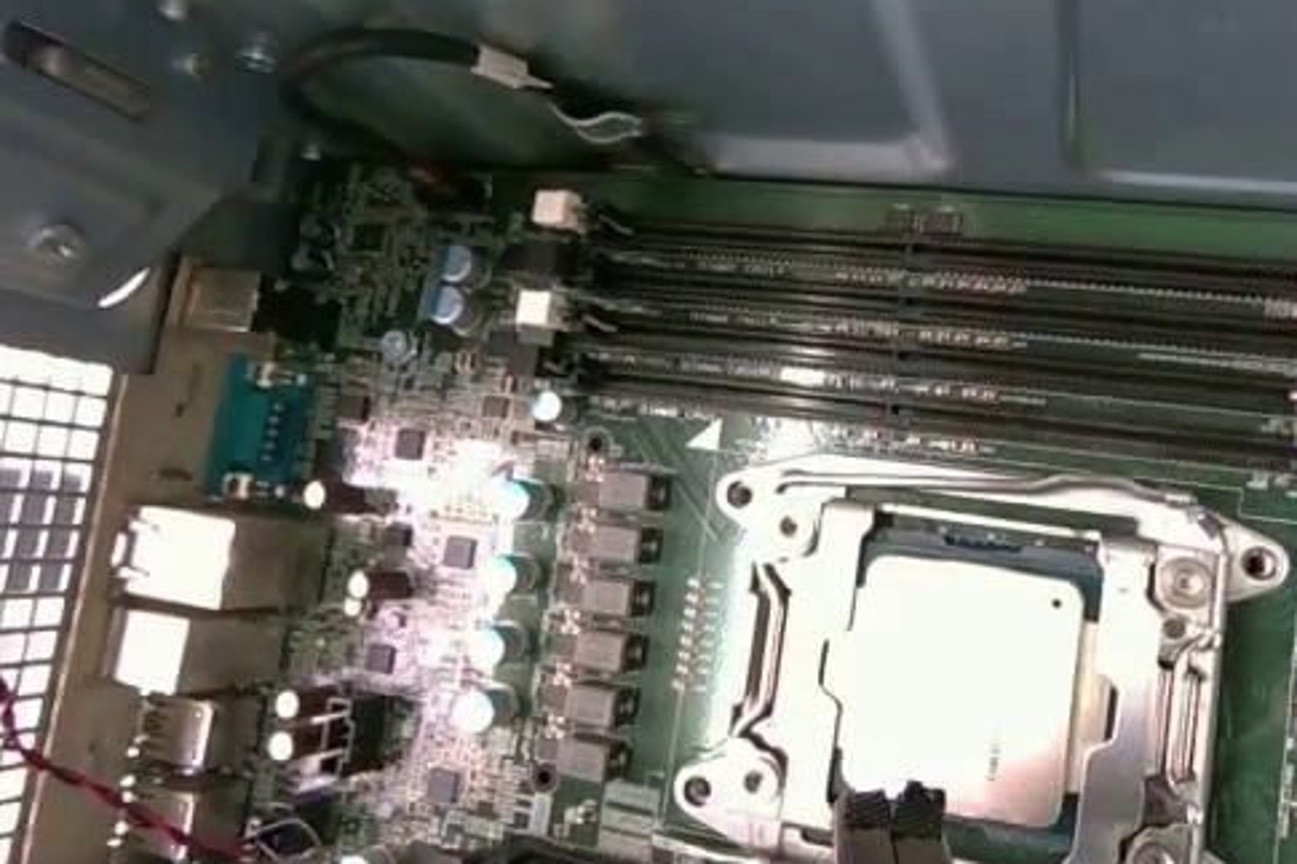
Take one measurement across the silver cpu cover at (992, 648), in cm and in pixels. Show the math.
Real size: about 5.9 cm
Opposite edges: (970, 816), (1015, 474)
Size in the image = sqrt((1015 - 970)^2 + (816 - 474)^2) = 345 px
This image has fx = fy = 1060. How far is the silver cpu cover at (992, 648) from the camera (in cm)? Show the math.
Depth = focal length * real size / size in the image = 1060 * 5.9 / 345 = 18.1 cm
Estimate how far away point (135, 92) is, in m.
0.167
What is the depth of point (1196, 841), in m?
0.172
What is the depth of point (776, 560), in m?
0.197
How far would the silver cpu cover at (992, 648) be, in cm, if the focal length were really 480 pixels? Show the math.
Depth = focal length * real size / size in the image = 480 * 5.9 / 345 = 8.2 cm
